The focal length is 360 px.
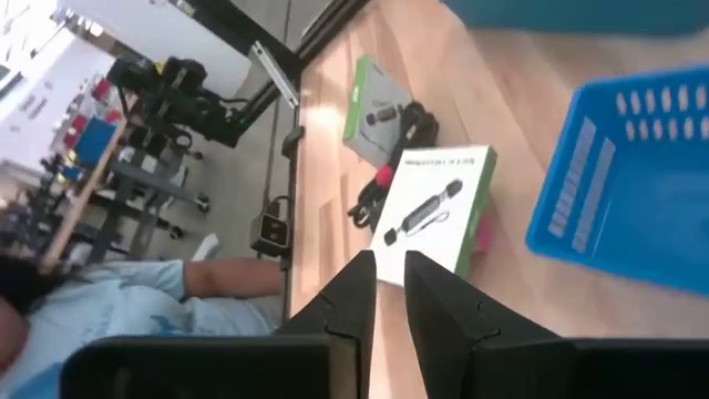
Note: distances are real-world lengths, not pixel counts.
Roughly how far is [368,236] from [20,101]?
196.53 inches

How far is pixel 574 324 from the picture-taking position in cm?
22.2

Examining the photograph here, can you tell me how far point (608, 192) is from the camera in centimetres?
23.6

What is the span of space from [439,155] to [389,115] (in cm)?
11.3

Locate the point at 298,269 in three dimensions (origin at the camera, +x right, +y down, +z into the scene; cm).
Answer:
(-7.3, 8.6, 46.2)

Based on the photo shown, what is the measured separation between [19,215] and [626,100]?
4.20 meters

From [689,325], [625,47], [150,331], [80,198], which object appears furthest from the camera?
[80,198]

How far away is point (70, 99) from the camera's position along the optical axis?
3950 millimetres

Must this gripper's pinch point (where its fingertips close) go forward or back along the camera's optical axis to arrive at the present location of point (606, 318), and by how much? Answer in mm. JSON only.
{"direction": "forward", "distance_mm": 103}

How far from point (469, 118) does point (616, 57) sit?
0.410 ft

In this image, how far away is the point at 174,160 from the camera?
3599 millimetres

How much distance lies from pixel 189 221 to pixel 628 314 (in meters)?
3.72

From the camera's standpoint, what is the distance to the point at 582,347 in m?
0.04

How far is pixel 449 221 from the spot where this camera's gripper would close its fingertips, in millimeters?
163

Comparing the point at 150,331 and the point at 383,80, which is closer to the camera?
the point at 383,80

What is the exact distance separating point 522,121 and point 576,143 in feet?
0.33

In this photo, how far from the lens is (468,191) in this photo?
262mm

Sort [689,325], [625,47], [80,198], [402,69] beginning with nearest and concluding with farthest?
[689,325], [625,47], [402,69], [80,198]

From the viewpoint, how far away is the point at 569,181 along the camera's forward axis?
216mm

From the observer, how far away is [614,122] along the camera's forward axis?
0.23m

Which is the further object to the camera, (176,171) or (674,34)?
(176,171)

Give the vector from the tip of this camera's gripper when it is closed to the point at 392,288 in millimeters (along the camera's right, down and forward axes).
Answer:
(24, 62, 230)

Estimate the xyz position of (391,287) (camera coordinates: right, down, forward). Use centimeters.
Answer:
(3.4, 8.0, 33.9)

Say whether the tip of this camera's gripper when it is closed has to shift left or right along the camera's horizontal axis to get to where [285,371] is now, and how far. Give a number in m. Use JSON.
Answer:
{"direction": "left", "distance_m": 0.018}

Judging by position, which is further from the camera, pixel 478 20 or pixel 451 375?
pixel 478 20

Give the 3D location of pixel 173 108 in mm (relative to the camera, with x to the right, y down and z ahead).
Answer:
(-345, -179, 678)

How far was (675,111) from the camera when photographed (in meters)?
0.20
